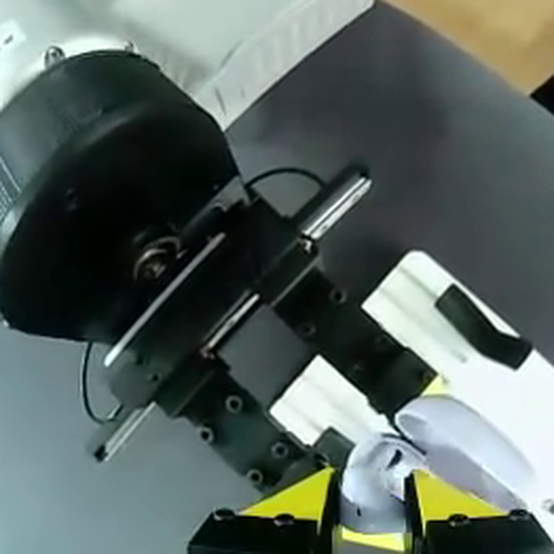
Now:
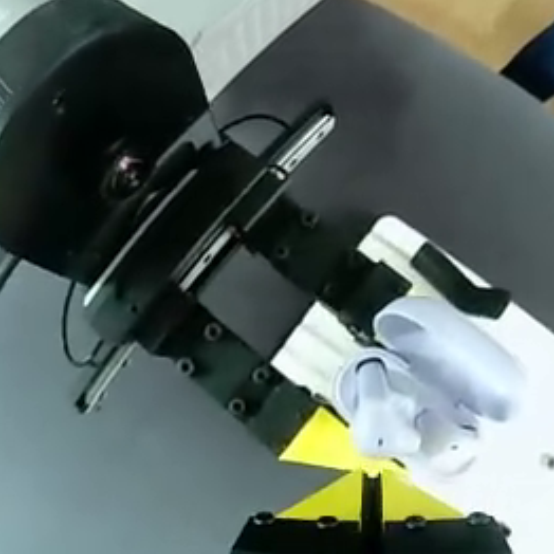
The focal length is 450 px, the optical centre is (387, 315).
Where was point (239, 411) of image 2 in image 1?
[257, 481]
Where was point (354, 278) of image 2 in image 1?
[380, 362]
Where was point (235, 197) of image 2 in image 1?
[263, 270]
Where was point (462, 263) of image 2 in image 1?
[488, 307]
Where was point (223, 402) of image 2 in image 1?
[240, 471]
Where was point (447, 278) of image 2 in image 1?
[472, 324]
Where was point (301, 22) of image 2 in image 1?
[341, 35]
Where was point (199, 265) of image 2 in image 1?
[223, 329]
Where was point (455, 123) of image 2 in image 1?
[491, 157]
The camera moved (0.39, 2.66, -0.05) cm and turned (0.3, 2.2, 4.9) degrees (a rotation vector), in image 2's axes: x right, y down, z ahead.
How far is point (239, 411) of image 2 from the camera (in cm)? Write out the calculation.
Match in image 1: (257, 481)
Lens distortion: too large to triangulate
Depth ≈ 12.7 cm
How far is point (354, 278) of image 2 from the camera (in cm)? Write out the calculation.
Match in image 1: (380, 362)
Lens distortion: small
Corrected for the turn = (380, 362) rotated by (-0.3, -2.2, -4.9) degrees = (367, 366)
Shift in y = 366 - 278 = 88 px
Pixels from centre = 366 - 315 = 51 px
Depth = (focal length * move down - pixels from centre * move ahead) / shift = (450 * 2.66 - 51 * (-0.05)) / 88 = (1197 - (-2.55)) / 88 = 1199.55 / 88 = 13.6 cm
